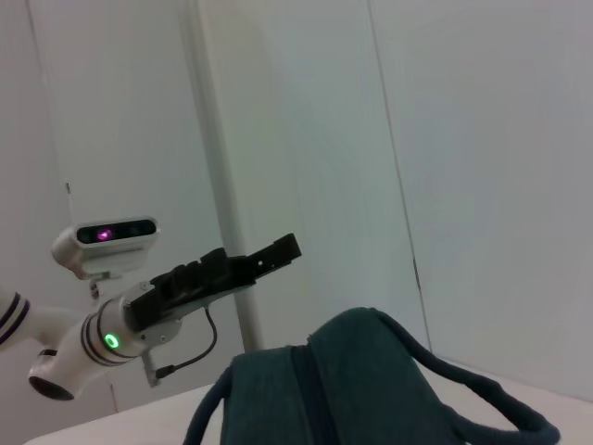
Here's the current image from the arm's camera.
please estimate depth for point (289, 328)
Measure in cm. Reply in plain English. Looking through the camera, point (289, 328) is about 128.4 centimetres away.
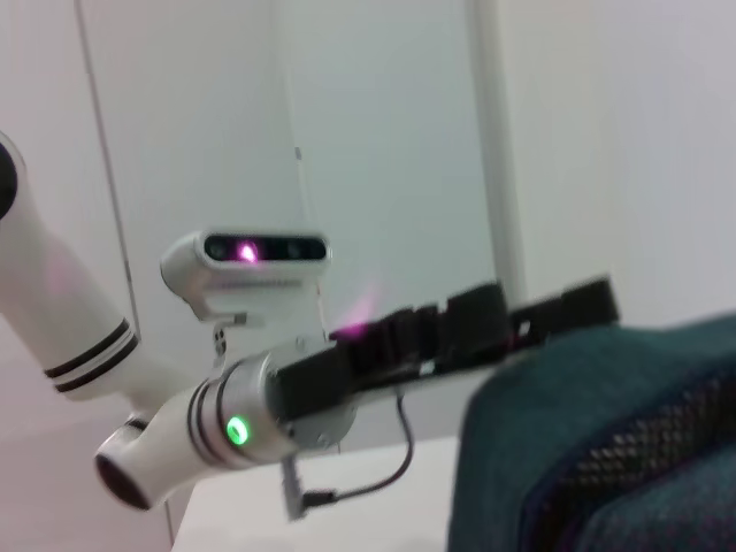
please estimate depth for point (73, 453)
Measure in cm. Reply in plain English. Looking through the camera, point (73, 453) is about 130.2 centimetres away.
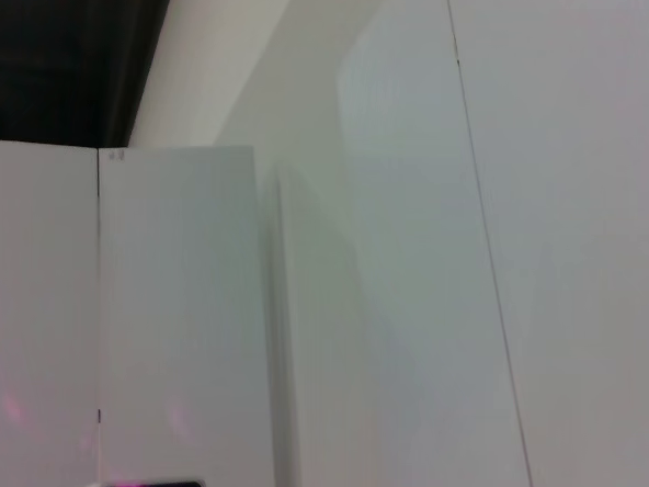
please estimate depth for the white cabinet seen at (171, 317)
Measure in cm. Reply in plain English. Looking through the camera, the white cabinet seen at (171, 317) is about 142.0 centimetres away.
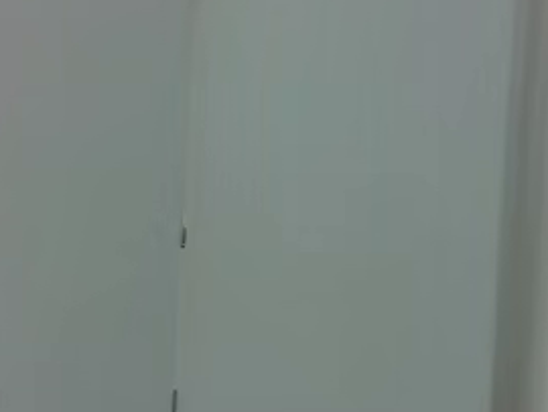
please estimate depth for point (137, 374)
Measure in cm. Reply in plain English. Looking through the camera, point (137, 374) is about 130.6 centimetres away.
